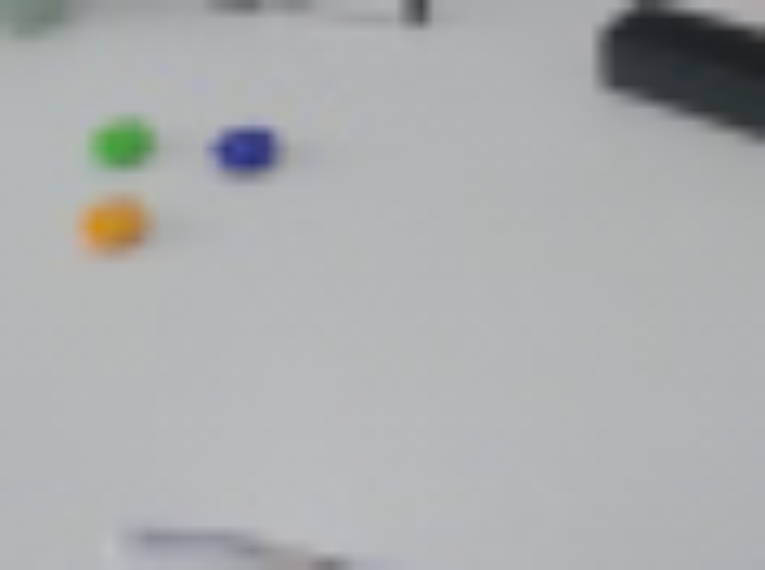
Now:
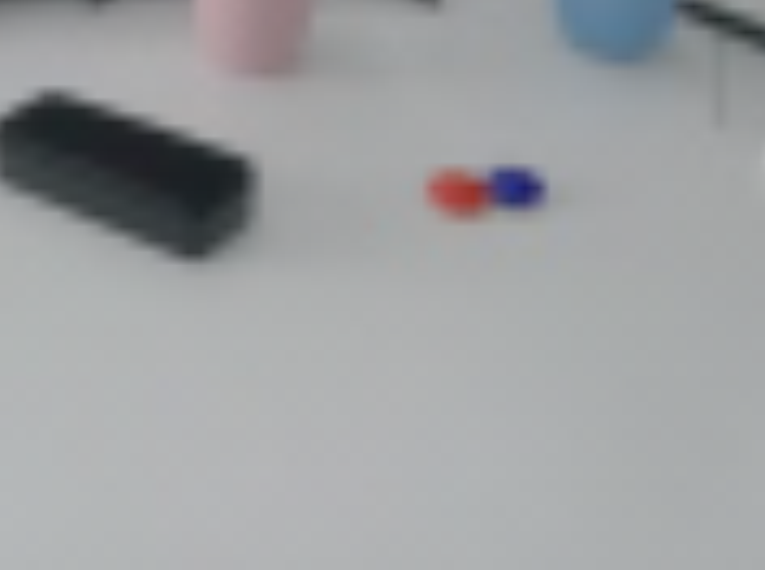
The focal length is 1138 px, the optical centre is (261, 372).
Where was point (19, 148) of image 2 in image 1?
[638, 57]
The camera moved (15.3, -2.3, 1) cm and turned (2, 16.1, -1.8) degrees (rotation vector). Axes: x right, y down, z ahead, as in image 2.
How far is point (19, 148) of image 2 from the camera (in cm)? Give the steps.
In image 1: (638, 57)
Lens distortion: too large to triangulate
Depth ≈ 53.8 cm
